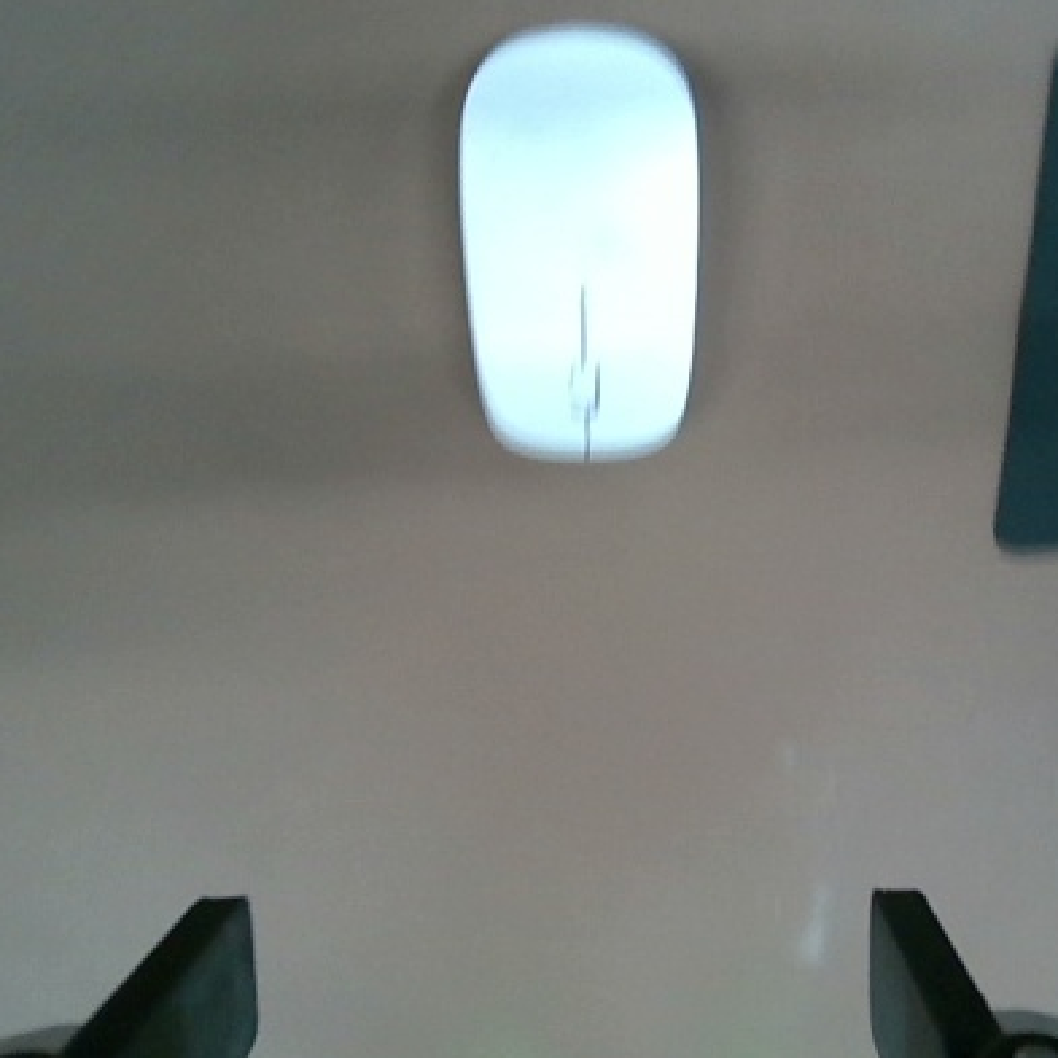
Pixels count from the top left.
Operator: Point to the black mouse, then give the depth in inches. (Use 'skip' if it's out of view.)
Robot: skip
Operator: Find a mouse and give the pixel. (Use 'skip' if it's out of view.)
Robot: <580, 243>
